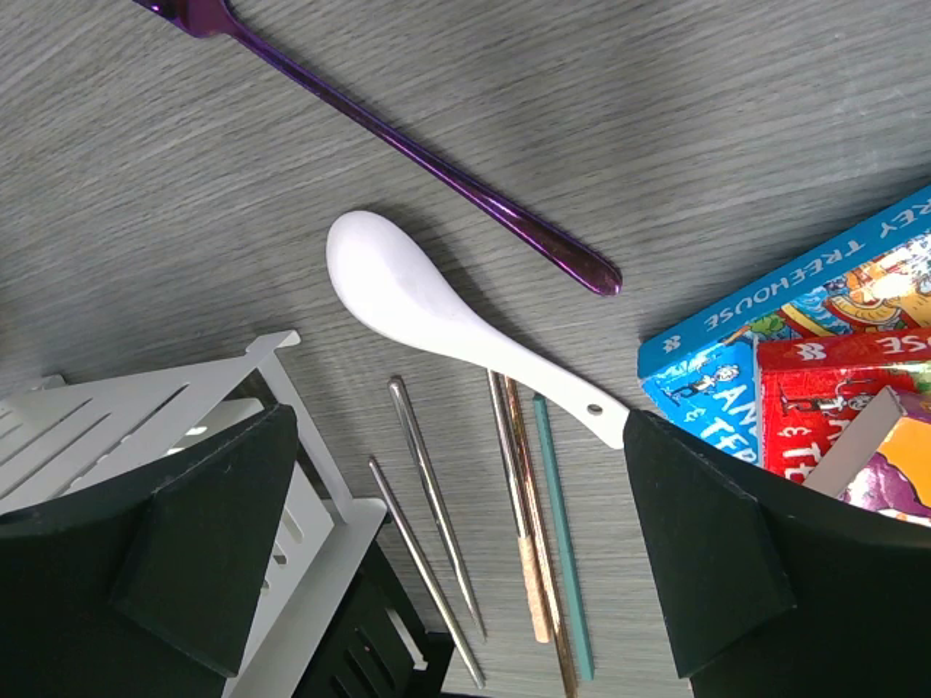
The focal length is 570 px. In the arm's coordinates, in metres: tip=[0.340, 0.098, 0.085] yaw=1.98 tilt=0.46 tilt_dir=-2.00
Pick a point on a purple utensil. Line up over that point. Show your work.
Purple utensil: at (521, 224)
Where the gripper would land: (520, 304)
Error right in the image ≈ 0.000 m
Error up in the image ≈ 0.030 m
Image right, in the arm's axes = (cos(yaw), sin(yaw)) = (cos(1.98), sin(1.98)) = (-0.398, 0.917)
Image up, in the arm's axes = (-sin(yaw), cos(yaw)) = (-0.917, -0.398)
Move = error right × image right + error up × image up = 0.000 × (-0.398, 0.917) + 0.030 × (-0.917, -0.398) = (-0.028, -0.012) m
Target = tip + move = (0.340, 0.098) + (-0.028, -0.012) = (0.312, 0.086) m
Length of the move = √((-0.028)² + (-0.012)²) = 0.030 m
Lined up already (within 0.02 m)? 0.030 ≥ 0.02, so no
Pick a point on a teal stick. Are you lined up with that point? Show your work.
Teal stick: at (568, 559)
Where the gripper would land: (520, 304)
Error right in the image ≈ 0.030 m
Error up in the image ≈ -0.130 m
Image right, in the arm's axes = (cos(yaw), sin(yaw)) = (cos(1.98), sin(1.98)) = (-0.398, 0.917)
Image up, in the arm's axes = (-sin(yaw), cos(yaw)) = (-0.917, -0.398)
Move = error right × image right + error up × image up = 0.030 × (-0.398, 0.917) + (-0.130) × (-0.917, -0.398) = (0.107, 0.079) m
Target = tip + move = (0.340, 0.098) + (0.107, 0.079) = (0.447, 0.177) m
Length of the move = √(0.107² + 0.079²) = 0.133 m
Lined up (within 0.02 m)? 0.133 ≥ 0.02, so no
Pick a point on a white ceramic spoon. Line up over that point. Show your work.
White ceramic spoon: at (383, 277)
Where the gripper would land: (520, 304)
Error right in the image ≈ -0.045 m
Error up in the image ≈ 0.011 m
Image right, in the arm's axes = (cos(yaw), sin(yaw)) = (cos(1.98), sin(1.98)) = (-0.398, 0.917)
Image up, in the arm's axes = (-sin(yaw), cos(yaw)) = (-0.917, -0.398)
Move = error right × image right + error up × image up = -0.045 × (-0.398, 0.917) + 0.011 × (-0.917, -0.398) = (0.008, -0.046) m
Target = tip + move = (0.340, 0.098) + (0.008, -0.046) = (0.348, 0.052) m
Length of the move = √(0.008² + (-0.046)²) = 0.047 m
Lined up already (within 0.02 m)? 0.047 ≥ 0.02, so no
